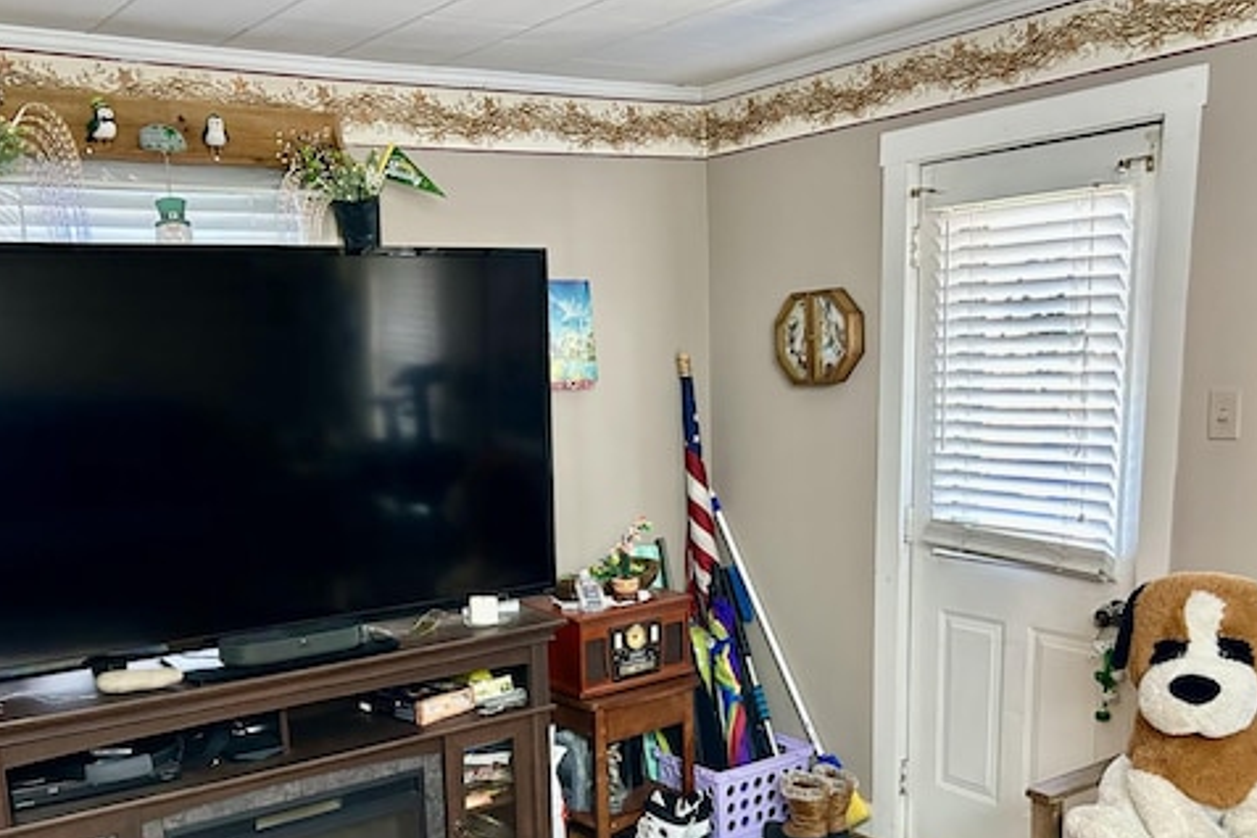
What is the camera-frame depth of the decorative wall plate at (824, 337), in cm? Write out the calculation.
Edges: (819, 289), (819, 387)
True size across the line of sight ≈ 30.0 cm
Apparent size = 387 − 289 = 98 px
Focal length ≈ 1260 px
Distance from the camera = focal length × true size / apparent size = 1260 × 30.0 / 98 = 385.7 cm
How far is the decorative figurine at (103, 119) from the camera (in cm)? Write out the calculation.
Edges: (101, 98), (101, 146)
True size across the line of sight ≈ 11.3 cm
Apparent size = 146 − 98 = 48 px
Distance from the camera = focal length × true size / apparent size = 1260 × 11.3 / 48 = 296.6 cm
